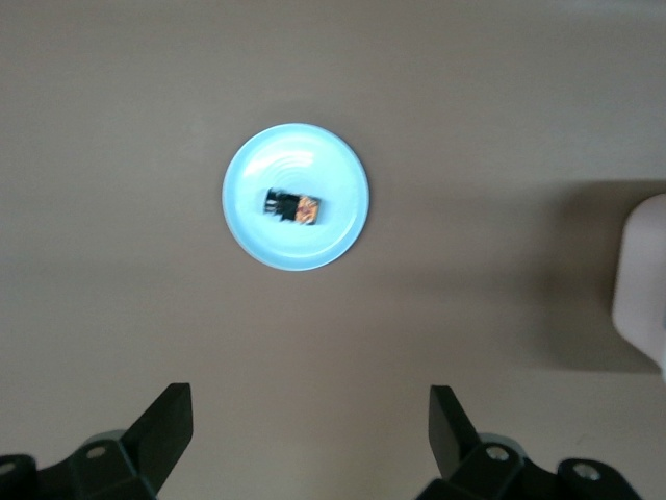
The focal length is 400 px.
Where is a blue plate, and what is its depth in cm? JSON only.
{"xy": [297, 158], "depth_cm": 51.4}
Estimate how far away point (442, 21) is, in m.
0.481
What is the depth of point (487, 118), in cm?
49.8
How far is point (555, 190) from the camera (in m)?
0.509
